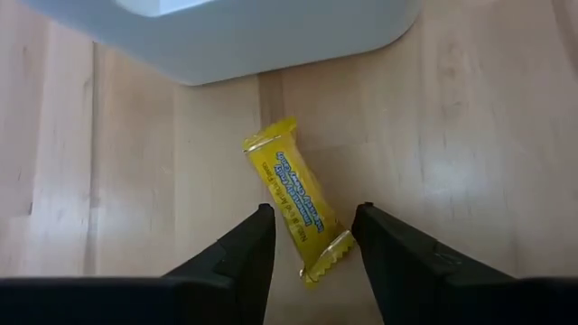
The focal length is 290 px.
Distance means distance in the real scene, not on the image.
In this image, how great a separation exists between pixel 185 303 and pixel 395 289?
58 millimetres

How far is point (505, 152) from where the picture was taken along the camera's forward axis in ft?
0.329

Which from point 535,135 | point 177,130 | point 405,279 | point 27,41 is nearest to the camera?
point 405,279

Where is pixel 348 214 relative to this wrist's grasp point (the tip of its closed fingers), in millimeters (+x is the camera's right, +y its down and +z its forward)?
(11, -1, 1)

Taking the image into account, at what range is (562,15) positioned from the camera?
10.3 centimetres

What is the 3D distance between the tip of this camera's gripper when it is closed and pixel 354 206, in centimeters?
1.4

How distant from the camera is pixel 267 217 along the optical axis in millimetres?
94

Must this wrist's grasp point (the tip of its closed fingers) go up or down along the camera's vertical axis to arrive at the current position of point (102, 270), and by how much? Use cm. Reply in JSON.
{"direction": "down", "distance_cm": 3.0}

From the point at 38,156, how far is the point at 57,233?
4.6cm

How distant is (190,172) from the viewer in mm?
131

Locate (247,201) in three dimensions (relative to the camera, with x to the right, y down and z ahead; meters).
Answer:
(-0.018, 0.015, 0.122)

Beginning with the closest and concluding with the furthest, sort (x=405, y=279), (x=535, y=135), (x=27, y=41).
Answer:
(x=405, y=279) < (x=535, y=135) < (x=27, y=41)

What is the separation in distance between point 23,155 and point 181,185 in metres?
0.105

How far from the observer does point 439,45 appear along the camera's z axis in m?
0.113

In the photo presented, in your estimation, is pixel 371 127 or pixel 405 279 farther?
pixel 371 127

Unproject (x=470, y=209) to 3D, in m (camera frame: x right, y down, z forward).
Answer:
(0.062, 0.015, 0.100)

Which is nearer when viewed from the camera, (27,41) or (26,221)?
(26,221)

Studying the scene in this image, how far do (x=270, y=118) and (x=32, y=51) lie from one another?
16.3 cm

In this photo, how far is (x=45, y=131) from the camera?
160 millimetres

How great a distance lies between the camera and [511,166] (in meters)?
0.099

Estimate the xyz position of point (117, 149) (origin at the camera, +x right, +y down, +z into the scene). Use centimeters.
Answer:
(-8.6, -0.8, 14.4)

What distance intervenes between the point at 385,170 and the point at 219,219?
0.070m

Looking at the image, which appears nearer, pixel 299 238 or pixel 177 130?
pixel 299 238

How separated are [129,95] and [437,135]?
14.5 centimetres

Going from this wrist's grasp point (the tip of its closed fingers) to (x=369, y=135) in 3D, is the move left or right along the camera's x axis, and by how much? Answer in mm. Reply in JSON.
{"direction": "right", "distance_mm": 20}

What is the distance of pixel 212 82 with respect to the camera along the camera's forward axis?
136 millimetres

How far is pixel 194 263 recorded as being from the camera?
6.4 cm
